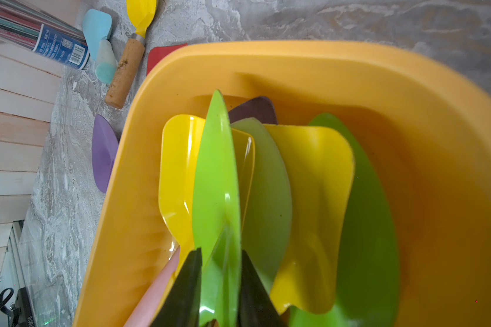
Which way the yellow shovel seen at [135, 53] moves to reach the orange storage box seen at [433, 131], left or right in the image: right.
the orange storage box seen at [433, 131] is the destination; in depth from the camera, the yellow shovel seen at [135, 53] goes closer
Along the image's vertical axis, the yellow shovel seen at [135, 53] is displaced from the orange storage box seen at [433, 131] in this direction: up.
